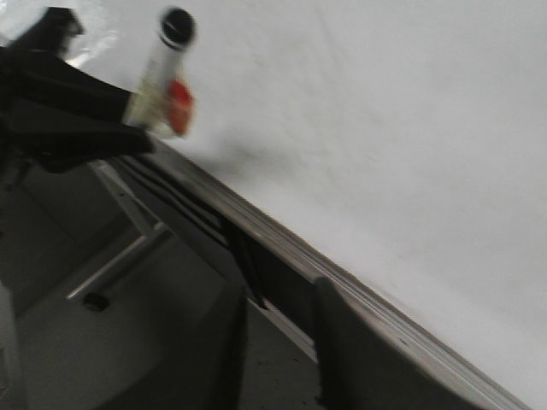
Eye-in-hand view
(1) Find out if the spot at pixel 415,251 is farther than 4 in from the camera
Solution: yep
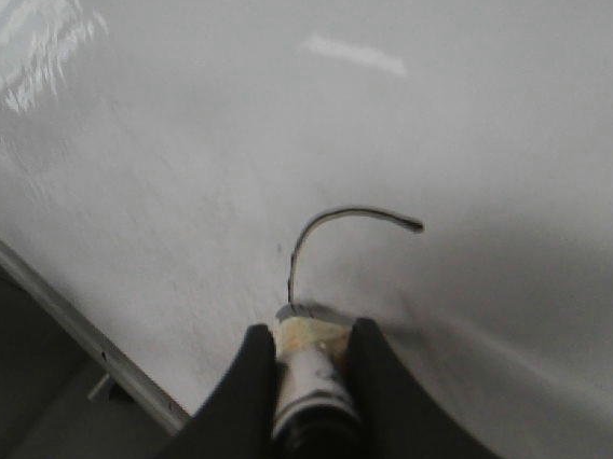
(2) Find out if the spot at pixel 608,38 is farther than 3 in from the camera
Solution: yep
